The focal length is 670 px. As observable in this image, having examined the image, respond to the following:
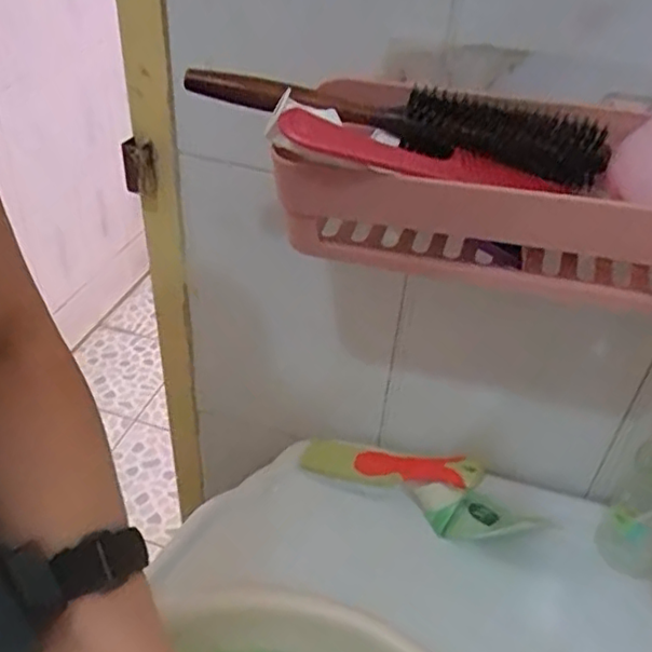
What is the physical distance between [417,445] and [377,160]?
364mm

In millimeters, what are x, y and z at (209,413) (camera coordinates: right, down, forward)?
(-126, 95, 731)

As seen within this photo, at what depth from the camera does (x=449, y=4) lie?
413 millimetres

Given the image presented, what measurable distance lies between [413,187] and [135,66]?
27.8cm

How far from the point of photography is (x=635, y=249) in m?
0.35

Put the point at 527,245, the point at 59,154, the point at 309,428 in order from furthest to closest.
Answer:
the point at 309,428 → the point at 59,154 → the point at 527,245

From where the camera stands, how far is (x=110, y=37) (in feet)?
1.69

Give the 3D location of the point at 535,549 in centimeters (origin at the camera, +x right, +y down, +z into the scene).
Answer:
(17.4, 18.6, 56.0)

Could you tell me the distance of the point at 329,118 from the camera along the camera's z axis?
1.243ft

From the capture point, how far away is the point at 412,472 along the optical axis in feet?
1.82

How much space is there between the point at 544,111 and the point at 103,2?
0.33m

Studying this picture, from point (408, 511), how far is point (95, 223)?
0.37 meters

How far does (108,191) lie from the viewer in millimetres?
574

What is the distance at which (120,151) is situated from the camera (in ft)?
1.83

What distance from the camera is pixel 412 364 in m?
0.60

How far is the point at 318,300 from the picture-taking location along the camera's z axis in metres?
0.59

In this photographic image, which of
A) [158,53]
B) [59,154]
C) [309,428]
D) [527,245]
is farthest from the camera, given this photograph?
[309,428]

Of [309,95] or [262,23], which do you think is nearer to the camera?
[309,95]

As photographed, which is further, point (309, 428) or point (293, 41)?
point (309, 428)

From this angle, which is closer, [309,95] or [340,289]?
[309,95]

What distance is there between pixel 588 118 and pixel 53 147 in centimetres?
41.4

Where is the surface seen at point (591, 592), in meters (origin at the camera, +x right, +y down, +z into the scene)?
(0.208, 0.209, 0.529)

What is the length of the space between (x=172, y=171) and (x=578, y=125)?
1.071ft
